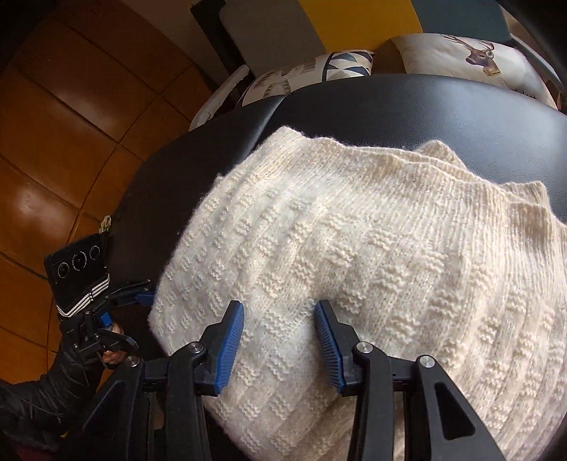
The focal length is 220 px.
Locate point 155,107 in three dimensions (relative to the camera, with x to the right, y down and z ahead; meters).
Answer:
(-0.697, -0.798, 0.900)

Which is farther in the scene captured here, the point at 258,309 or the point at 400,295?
the point at 258,309

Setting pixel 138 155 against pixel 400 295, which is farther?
pixel 138 155

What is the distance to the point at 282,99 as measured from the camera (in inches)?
11.88

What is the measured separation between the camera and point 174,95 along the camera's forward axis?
0.97 metres

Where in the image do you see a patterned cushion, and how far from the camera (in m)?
(308,76), 0.484 m

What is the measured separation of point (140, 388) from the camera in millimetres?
53

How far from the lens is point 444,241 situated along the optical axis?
9.4cm

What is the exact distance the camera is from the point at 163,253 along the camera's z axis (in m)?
0.28

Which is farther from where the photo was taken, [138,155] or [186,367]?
[138,155]

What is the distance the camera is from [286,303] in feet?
0.42

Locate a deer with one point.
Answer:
(471, 60)

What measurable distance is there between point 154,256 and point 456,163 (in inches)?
14.41

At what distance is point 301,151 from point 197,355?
18.4 centimetres

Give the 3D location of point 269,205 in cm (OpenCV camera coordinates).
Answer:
(-0.7, -3.3, 16.8)

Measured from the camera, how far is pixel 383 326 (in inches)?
3.72

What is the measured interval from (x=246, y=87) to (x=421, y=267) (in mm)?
1024

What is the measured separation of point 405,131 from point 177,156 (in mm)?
486

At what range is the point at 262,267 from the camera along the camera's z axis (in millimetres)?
146
